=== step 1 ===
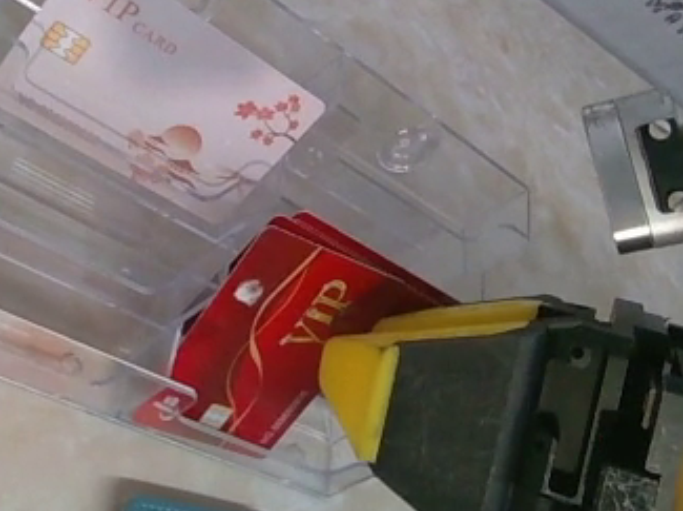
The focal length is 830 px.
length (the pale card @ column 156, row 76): 0.084 m
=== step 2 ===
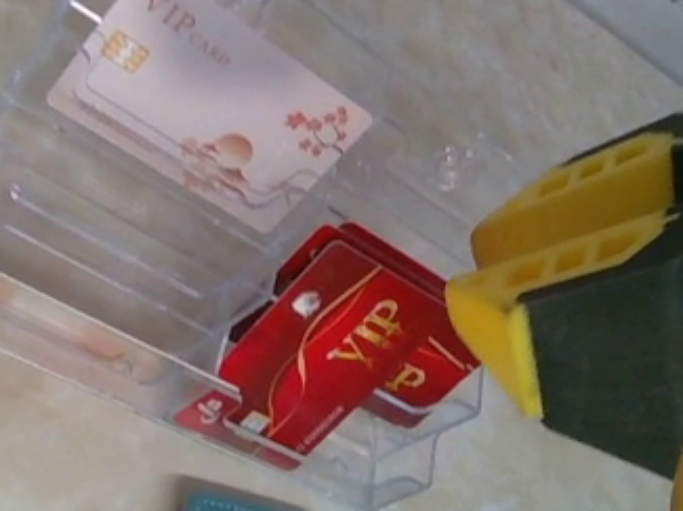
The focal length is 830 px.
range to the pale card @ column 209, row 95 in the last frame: 0.247 m
